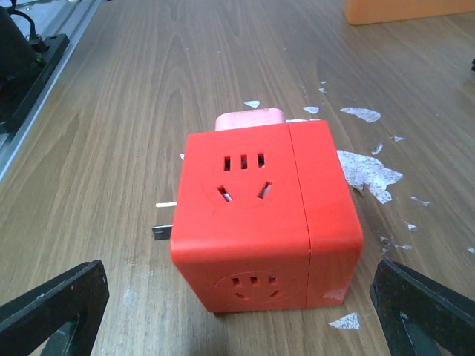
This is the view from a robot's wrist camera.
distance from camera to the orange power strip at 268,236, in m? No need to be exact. 0.09
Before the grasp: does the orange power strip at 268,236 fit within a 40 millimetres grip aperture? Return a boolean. false
